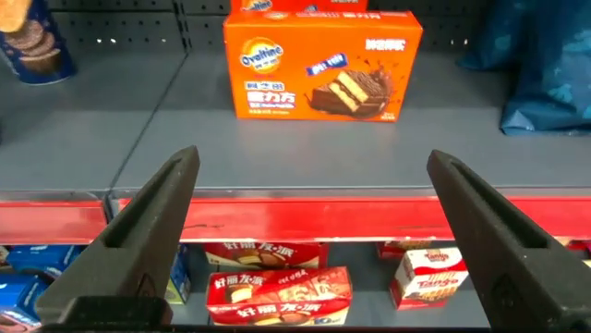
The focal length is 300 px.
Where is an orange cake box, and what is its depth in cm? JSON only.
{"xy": [320, 63], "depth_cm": 29.2}
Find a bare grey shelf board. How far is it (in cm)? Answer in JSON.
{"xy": [75, 120], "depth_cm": 33.0}
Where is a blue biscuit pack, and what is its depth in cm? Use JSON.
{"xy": [23, 288], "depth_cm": 49.3}
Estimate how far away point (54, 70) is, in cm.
38.6
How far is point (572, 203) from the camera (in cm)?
26.4
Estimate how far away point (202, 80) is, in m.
0.400
